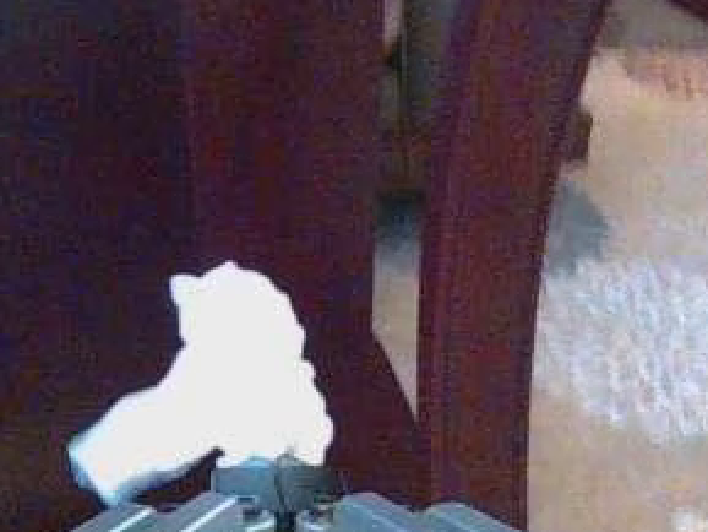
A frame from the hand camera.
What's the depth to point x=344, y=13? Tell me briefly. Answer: Somewhere near 874 mm.
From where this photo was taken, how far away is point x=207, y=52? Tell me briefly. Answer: 851 mm from the camera.
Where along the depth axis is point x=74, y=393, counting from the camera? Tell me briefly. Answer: It's about 939 mm away.
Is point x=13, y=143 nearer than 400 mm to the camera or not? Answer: Nope
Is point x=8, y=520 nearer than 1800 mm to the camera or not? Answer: Yep
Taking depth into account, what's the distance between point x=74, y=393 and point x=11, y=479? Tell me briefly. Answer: Looks like 104 mm.
